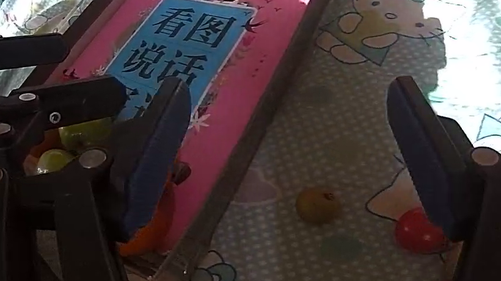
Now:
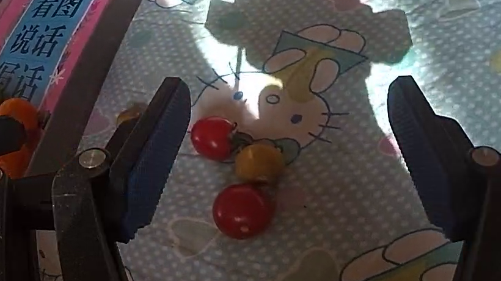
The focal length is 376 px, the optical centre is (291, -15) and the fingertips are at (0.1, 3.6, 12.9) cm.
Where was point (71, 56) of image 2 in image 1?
[219, 100]
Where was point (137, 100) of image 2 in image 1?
[315, 173]
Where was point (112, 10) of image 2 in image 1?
[287, 55]
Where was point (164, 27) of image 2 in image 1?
[347, 87]
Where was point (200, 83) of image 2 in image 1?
[397, 163]
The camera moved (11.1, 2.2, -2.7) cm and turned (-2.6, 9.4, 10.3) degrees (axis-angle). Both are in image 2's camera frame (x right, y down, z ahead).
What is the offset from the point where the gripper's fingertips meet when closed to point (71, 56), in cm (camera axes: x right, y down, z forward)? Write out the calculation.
Match in image 1: (219, 100)
Lens distortion: too large to triangulate
Estimated depth ≈ 28.2 cm
Right of the camera ≈ -19.2 cm
Down from the camera ≈ 6.2 cm
Offset = (right, down, depth) - fingertips = (-19.2, 6.2, 28.2) - (0.1, 3.6, 12.9) = (-19.3, 2.6, 15.3) cm
Between the fingers? no
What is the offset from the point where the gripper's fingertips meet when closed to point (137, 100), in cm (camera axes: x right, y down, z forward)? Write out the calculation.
Match in image 1: (315, 173)
Lens distortion: too large to triangulate
Estimated depth ≈ 24.8 cm
Right of the camera ≈ -11.2 cm
Down from the camera ≈ 8.4 cm
Offset = (right, down, depth) - fingertips = (-11.2, 8.4, 24.8) - (0.1, 3.6, 12.9) = (-11.3, 4.8, 11.9) cm
Between the fingers? no
